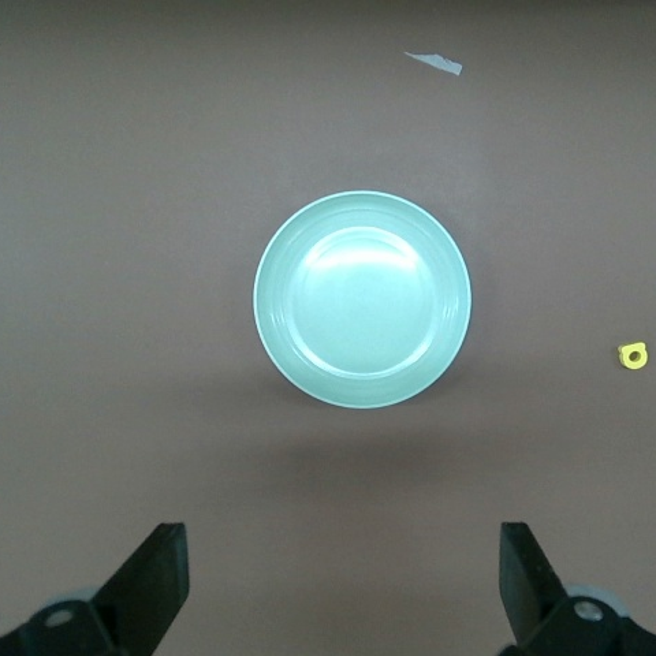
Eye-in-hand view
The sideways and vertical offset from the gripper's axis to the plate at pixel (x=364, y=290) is 0.4 cm left and 7.3 cm up.
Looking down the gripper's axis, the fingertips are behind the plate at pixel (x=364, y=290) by 34.5 cm.
